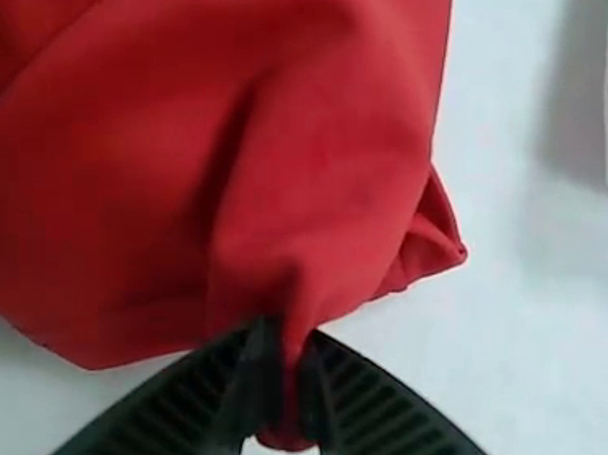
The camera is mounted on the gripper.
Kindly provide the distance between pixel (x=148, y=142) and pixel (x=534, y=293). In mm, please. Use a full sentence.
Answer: Measured point to point, pixel (x=148, y=142) and pixel (x=534, y=293) are 100 mm apart.
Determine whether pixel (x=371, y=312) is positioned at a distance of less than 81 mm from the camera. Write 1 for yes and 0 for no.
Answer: 0
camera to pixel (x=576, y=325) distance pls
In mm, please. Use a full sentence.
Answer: From the viewpoint of this photo, pixel (x=576, y=325) is 177 mm away.
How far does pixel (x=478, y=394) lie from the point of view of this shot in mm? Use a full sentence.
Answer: In camera coordinates, pixel (x=478, y=394) has a depth of 174 mm.
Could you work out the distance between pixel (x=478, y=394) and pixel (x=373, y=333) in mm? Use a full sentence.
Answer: Pixel (x=478, y=394) and pixel (x=373, y=333) are 29 mm apart.
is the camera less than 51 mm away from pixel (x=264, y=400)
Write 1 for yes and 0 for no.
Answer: 0
